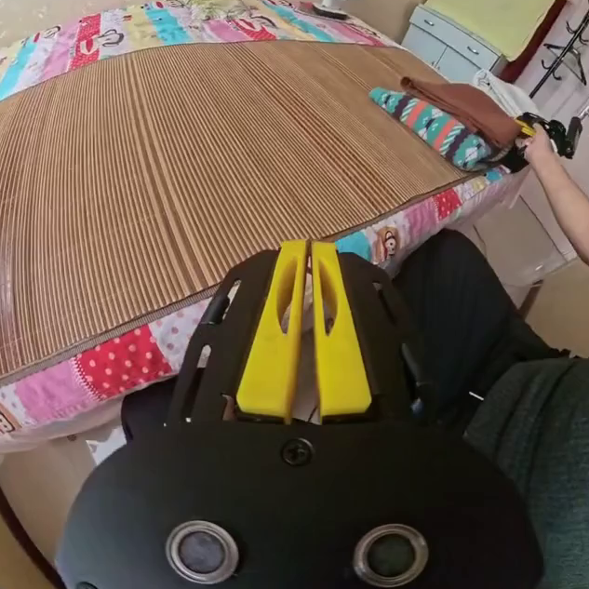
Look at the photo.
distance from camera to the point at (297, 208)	403 mm
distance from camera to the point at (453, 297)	465 mm
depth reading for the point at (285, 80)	559 mm
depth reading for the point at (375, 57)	767 mm
